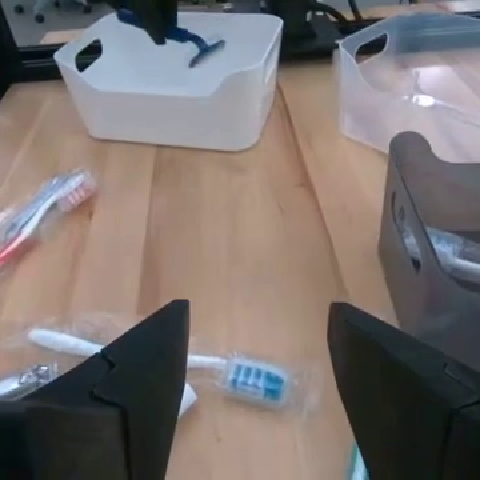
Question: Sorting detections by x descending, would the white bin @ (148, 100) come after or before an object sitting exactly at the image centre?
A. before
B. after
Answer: B

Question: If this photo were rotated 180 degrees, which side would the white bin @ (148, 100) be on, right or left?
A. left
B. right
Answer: B

